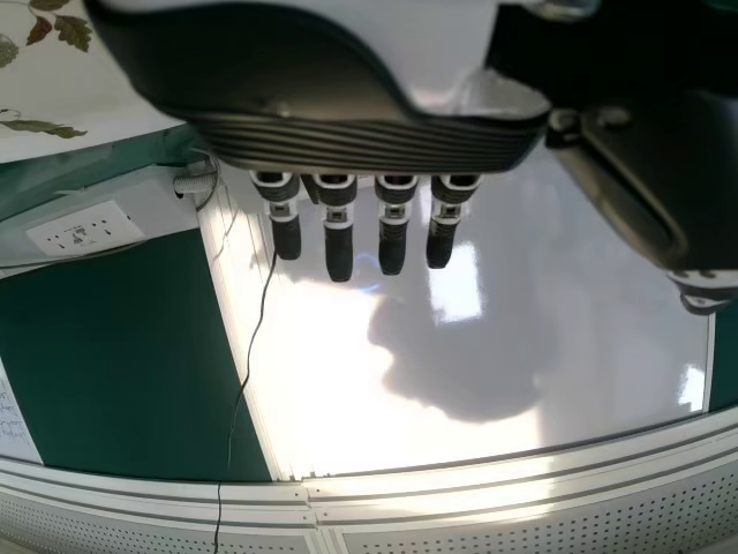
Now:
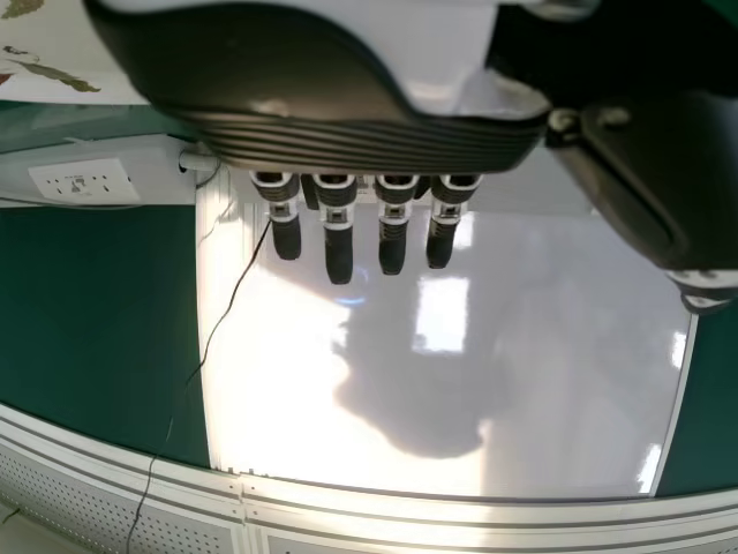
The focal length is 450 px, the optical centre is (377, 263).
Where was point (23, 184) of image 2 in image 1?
[23, 248]
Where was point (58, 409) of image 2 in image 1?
[109, 459]
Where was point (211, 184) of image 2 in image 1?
[211, 203]
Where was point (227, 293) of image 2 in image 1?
[255, 306]
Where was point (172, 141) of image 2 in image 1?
[162, 170]
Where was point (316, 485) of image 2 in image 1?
[380, 473]
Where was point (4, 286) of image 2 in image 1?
[27, 353]
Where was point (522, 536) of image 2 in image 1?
[590, 477]
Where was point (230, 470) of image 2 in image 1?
[291, 478]
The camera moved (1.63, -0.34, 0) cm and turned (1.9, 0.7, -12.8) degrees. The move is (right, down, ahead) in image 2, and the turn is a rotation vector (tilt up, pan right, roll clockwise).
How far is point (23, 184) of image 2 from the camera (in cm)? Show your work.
Match in image 1: (23, 248)
Lens distortion: too large to triangulate
Estimated depth ≈ 60.1 cm
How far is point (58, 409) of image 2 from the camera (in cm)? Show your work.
Match in image 1: (109, 459)
Lens distortion: too large to triangulate
Estimated depth ≈ 71.0 cm
